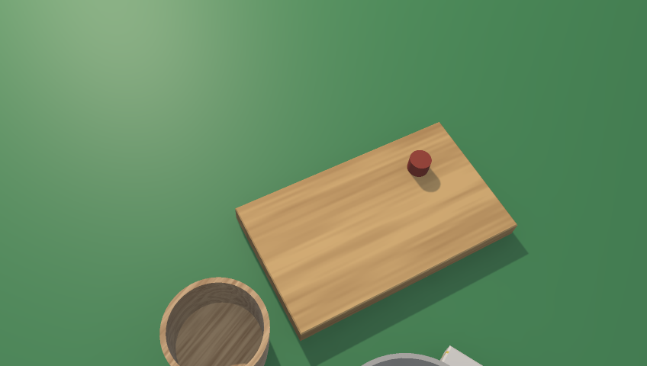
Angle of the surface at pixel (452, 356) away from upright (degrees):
89
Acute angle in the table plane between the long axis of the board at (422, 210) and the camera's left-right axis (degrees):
28
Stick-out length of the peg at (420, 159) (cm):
0.7
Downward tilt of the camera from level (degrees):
59
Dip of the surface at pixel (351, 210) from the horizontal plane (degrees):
0
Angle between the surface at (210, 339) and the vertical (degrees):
90
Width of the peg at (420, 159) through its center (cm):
1.0
